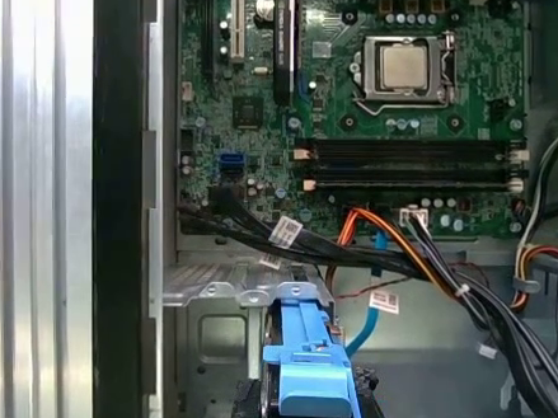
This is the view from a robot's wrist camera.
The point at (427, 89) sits 0.351 metres from the camera.
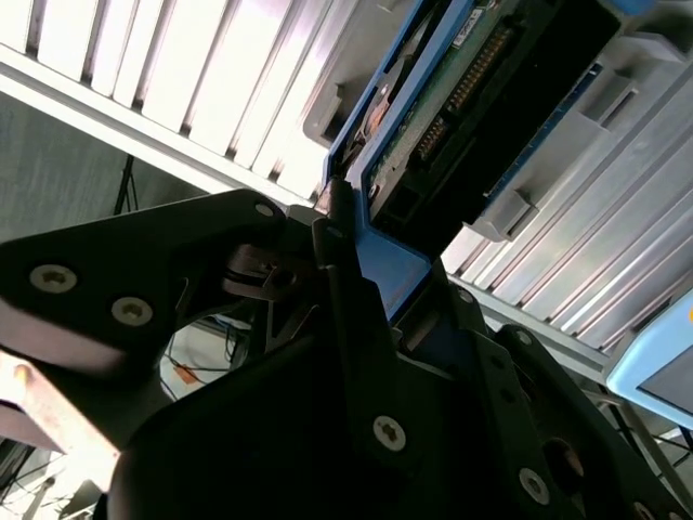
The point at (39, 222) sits 1.308 metres from the camera.
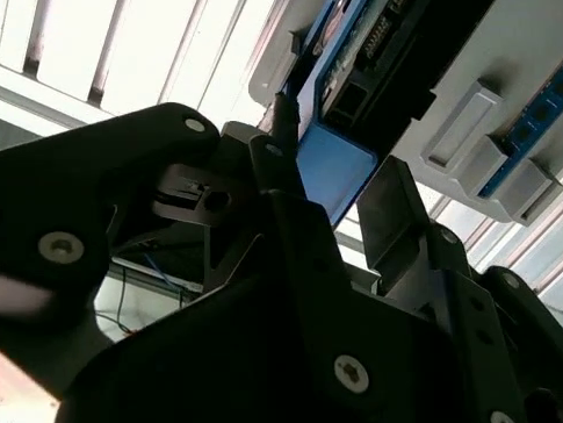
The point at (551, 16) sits 0.239 metres from the camera.
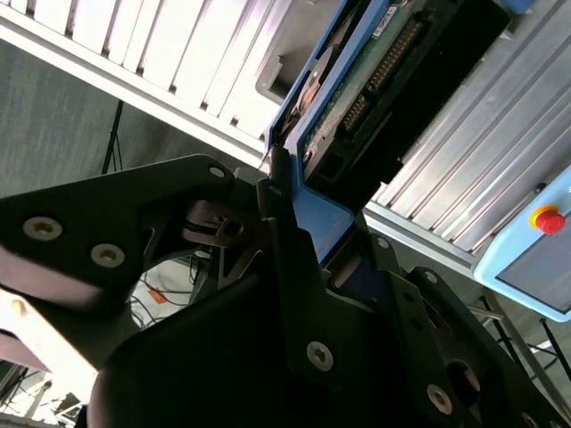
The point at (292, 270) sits 0.086 metres from the camera.
